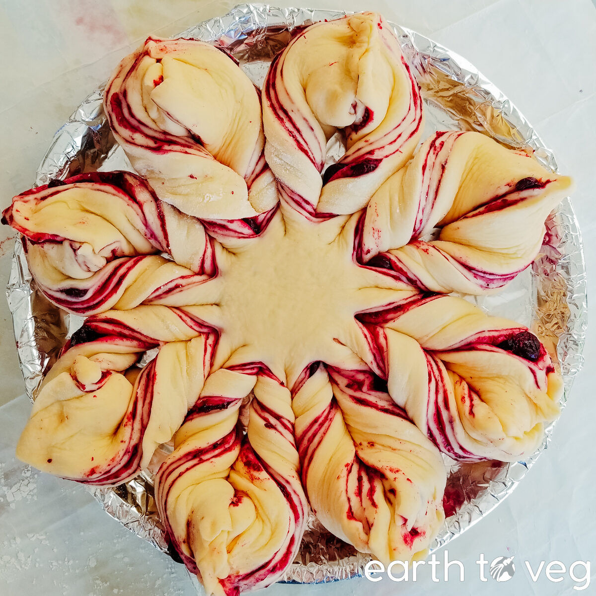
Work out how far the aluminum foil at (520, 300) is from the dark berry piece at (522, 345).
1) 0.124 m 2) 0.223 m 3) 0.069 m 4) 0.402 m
3
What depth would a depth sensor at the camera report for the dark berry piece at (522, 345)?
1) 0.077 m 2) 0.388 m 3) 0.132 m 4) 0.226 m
2
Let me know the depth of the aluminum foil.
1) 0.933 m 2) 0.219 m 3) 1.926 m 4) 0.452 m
4
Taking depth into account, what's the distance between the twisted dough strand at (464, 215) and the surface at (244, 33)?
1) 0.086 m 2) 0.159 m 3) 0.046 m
2
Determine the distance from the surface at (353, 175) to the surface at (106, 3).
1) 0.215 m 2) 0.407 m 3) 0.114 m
1
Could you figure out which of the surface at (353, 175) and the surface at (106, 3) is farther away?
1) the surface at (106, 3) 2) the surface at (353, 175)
1
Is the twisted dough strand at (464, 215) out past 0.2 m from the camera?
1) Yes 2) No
1
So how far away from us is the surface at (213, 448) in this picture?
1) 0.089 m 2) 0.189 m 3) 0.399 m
3
